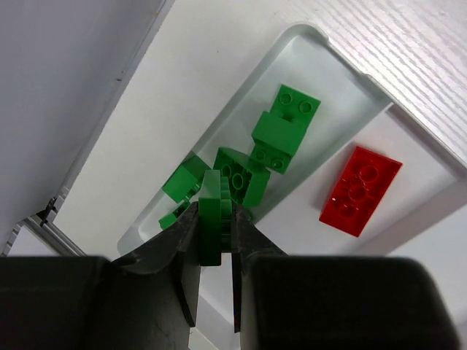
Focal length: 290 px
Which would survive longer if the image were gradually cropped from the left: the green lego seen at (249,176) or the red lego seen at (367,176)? The red lego.
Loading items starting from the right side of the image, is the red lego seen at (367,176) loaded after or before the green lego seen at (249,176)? Before.
